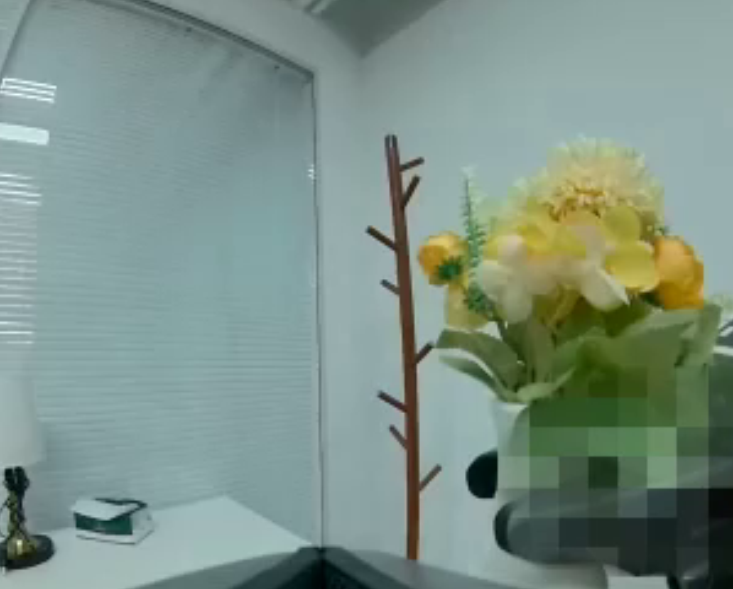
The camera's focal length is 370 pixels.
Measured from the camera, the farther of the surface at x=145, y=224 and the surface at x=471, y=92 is the surface at x=471, y=92.
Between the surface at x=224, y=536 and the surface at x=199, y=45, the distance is 151.3 cm.
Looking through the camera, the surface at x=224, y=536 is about 65.2 cm away.
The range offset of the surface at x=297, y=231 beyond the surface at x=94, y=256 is 48.2 cm.
